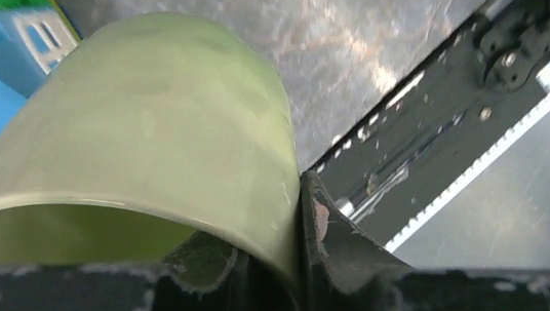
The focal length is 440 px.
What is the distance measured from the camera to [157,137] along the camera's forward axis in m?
0.091

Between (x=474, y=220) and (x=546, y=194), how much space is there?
86 millimetres

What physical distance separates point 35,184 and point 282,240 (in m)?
0.050

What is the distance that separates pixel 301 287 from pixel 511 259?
48.0 cm

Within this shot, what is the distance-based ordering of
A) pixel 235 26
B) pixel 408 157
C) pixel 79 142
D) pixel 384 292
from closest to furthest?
pixel 384 292
pixel 79 142
pixel 235 26
pixel 408 157

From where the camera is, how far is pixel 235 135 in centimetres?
10.4

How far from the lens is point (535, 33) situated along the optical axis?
1.277ft

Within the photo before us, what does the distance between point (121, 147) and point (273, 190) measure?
1.40 inches

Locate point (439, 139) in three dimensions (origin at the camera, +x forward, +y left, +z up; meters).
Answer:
(0.423, -0.159, 0.016)

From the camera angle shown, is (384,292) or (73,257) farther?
(73,257)

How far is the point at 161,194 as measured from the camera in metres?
0.081

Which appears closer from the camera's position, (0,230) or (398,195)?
(0,230)

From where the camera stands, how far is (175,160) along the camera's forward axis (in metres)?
0.089

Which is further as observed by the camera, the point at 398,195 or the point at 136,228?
the point at 398,195

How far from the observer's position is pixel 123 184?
8.0 cm

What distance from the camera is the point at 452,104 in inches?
16.28

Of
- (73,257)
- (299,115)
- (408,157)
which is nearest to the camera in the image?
(73,257)

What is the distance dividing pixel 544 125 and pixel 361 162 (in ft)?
0.646

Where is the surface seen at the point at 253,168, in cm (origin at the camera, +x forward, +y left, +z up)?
(10.2, 0.5, -0.3)

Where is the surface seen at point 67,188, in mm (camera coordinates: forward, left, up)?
(78, 36, -6)

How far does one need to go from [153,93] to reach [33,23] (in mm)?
211

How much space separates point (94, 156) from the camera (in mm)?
84

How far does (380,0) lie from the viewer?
369 millimetres
